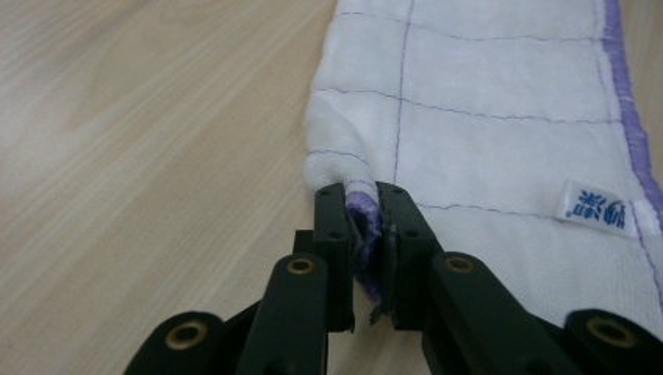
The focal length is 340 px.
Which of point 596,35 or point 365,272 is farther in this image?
point 596,35

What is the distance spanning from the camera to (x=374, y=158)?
0.420ft

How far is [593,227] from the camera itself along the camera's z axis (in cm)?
10.7

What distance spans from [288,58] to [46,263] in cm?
13.1

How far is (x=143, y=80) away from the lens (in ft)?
0.534

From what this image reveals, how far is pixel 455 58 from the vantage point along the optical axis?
0.164m

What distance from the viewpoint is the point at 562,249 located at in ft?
0.340

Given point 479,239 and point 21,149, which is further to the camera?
point 21,149

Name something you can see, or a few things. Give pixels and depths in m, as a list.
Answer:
- small white label (599,210): 0.109 m

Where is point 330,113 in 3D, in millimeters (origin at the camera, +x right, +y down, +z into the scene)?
(0, -31, 139)

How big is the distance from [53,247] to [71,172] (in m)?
0.032

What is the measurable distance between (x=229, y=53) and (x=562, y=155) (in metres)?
0.155

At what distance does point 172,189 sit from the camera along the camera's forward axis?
0.135 meters

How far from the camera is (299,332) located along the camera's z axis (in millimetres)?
53

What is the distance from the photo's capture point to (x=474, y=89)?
0.153 metres

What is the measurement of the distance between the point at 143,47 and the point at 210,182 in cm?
9.2

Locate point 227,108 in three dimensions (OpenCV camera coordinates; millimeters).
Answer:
(-47, -36, 154)

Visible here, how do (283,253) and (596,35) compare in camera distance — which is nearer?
(283,253)
